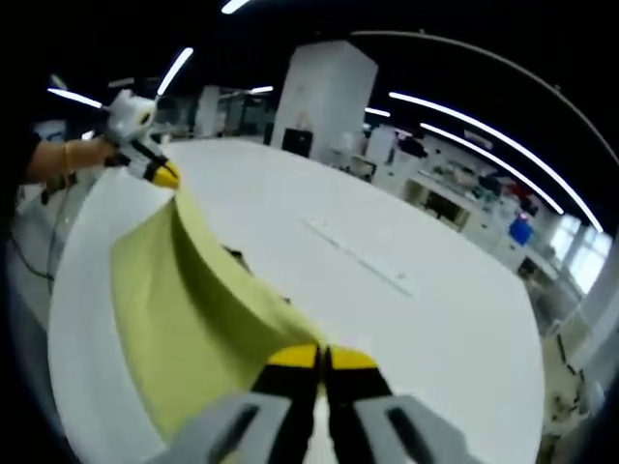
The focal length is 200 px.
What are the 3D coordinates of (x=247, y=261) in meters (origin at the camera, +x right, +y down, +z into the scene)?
(-0.107, 0.020, 0.295)

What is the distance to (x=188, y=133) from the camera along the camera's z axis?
4.00 m

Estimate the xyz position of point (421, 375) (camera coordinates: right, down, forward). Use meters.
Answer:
(0.122, 0.151, 0.183)

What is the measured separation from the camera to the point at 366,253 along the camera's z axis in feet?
1.25

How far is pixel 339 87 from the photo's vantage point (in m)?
2.34

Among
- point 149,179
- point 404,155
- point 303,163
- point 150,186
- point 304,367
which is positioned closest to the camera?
point 304,367

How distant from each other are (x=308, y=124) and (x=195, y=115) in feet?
12.47

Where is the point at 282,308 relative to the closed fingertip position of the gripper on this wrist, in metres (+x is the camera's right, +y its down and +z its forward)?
(-0.038, -0.010, 0.019)

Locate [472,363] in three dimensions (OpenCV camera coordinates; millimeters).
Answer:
(222, 167, 193)

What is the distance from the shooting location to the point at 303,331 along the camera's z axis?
131 mm

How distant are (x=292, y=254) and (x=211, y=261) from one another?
160 millimetres

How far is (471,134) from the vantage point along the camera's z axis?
142.53 inches

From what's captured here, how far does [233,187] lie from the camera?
1.736 ft

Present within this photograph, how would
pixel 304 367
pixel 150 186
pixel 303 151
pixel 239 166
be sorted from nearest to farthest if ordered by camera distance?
pixel 304 367 < pixel 150 186 < pixel 239 166 < pixel 303 151

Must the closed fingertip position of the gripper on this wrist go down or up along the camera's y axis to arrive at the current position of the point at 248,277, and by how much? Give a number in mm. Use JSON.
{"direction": "up", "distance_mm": 29}

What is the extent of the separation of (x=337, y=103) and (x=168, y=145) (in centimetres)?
243.6

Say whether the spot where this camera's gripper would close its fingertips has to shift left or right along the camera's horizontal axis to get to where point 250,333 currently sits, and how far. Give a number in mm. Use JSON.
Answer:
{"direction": "left", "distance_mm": 68}

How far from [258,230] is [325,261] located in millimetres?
139

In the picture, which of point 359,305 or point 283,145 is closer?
point 359,305

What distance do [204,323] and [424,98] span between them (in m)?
5.24

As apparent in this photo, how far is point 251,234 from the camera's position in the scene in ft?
1.16

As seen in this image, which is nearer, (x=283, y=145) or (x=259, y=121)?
(x=283, y=145)

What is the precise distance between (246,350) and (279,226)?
273 millimetres

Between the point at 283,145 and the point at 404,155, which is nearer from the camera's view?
the point at 404,155

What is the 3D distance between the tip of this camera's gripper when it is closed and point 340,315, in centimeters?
12.4

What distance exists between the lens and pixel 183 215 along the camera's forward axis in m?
0.22

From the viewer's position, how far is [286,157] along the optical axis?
41.35 inches
